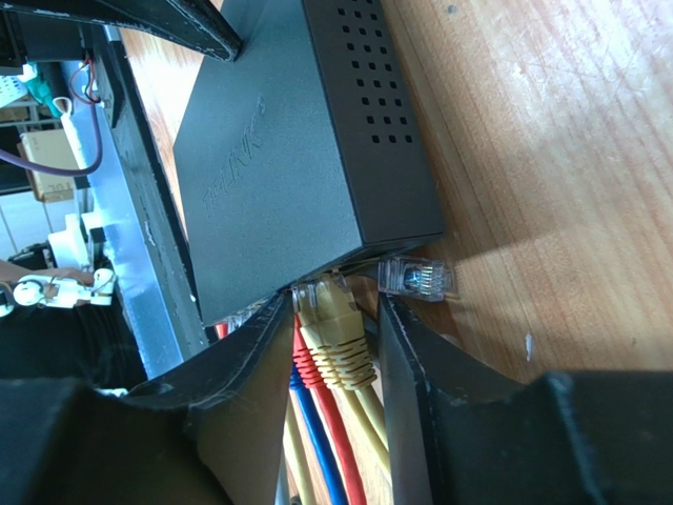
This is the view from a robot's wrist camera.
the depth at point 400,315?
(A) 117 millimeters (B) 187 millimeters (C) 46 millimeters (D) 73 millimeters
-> A
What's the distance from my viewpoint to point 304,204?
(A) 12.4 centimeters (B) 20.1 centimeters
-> A
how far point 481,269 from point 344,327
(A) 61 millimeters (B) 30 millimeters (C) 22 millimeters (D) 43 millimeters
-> D
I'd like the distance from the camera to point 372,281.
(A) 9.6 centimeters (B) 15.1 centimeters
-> B
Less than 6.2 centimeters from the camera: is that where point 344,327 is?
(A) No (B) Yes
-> A
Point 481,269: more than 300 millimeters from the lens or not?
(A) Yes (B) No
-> B
